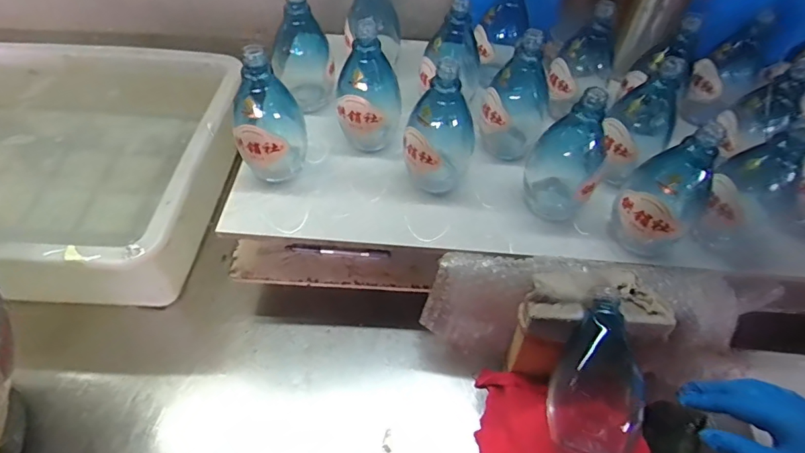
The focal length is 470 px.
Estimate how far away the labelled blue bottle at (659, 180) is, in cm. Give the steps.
Opposite edges: (724, 129), (619, 244)
Actual size ≈ 14.8 cm
Apparent size = sqrt((724 - 619)^2 + (244 - 129)^2) = 156 px
Depth = focal length * actual size / apparent size = 470 * 14.8 / 156 = 44.6 cm
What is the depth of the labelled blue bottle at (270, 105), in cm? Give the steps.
Opposite edges: (261, 46), (261, 180)
Actual size ≈ 13.6 cm
Apparent size = 180 - 46 = 134 px
Depth = focal length * actual size / apparent size = 470 * 13.6 / 134 = 47.7 cm
